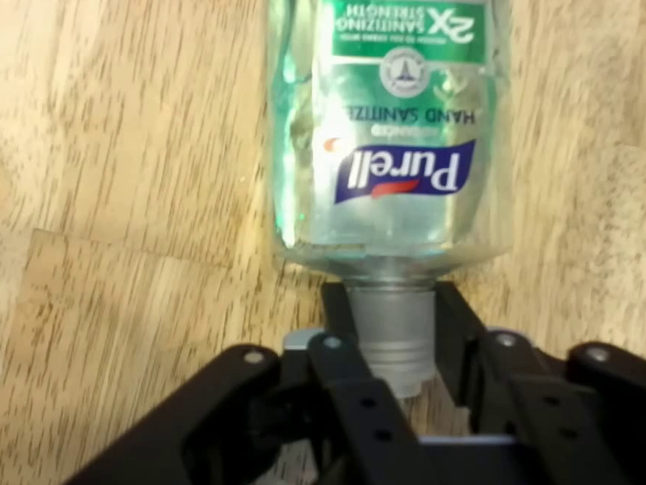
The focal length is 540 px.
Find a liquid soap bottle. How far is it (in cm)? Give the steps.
Pixel: (395, 132)
Edge pixels: (271, 193), (509, 190)
Size in pixels = sqrt((509 - 271)^2 + (193 - 190)^2) = 238 px
Actual size: about 6.7 cm
Distance from the camera = focal length * actual size / size in pixels = 540 * 6.7 / 238 = 15.2 cm
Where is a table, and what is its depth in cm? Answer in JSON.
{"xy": [134, 169], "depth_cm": 17.4}
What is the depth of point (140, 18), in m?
0.176
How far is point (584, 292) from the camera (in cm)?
19.3
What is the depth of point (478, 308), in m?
0.188
